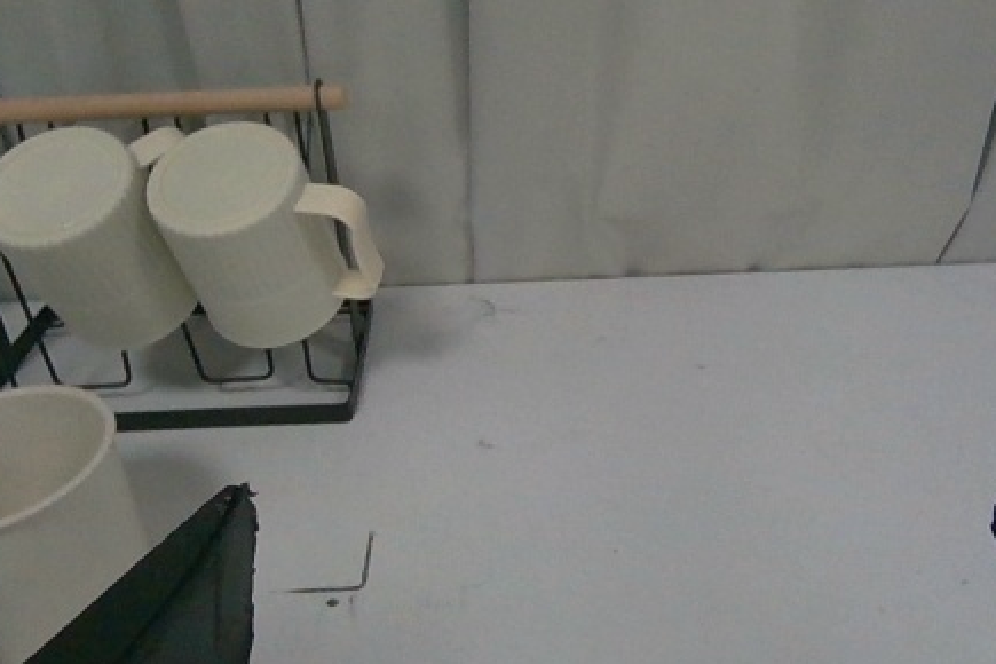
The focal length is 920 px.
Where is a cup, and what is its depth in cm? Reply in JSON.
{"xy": [248, 227], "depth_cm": 41.9}
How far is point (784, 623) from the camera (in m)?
0.394
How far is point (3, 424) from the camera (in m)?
0.404
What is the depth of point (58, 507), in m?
0.343
